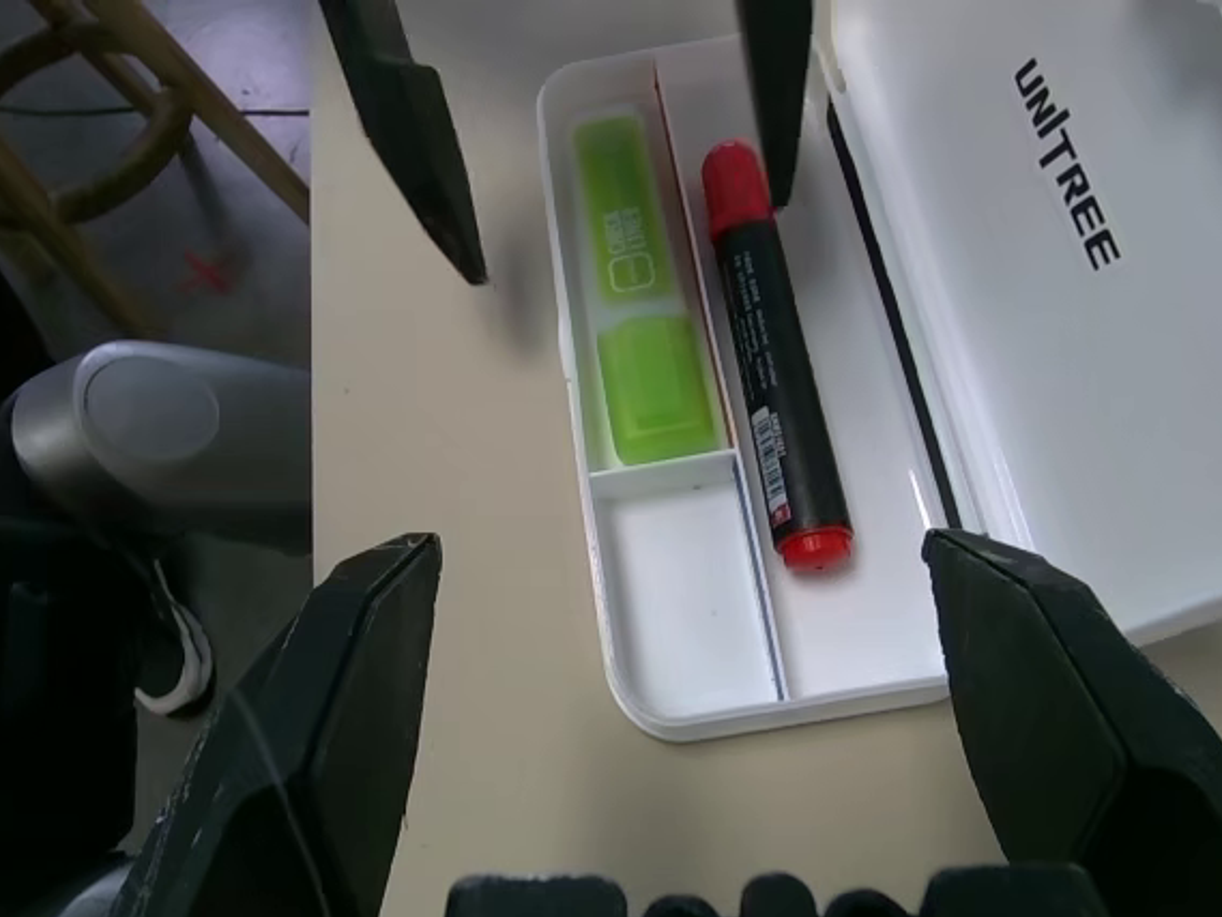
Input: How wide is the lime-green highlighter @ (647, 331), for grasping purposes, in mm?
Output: It's about 25 millimetres across.
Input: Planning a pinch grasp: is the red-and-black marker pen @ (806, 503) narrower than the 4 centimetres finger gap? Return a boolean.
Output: true
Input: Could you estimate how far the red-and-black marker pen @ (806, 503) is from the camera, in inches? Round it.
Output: It's about 8 inches away.
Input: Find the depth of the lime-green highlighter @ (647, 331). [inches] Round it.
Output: 9 inches or so.
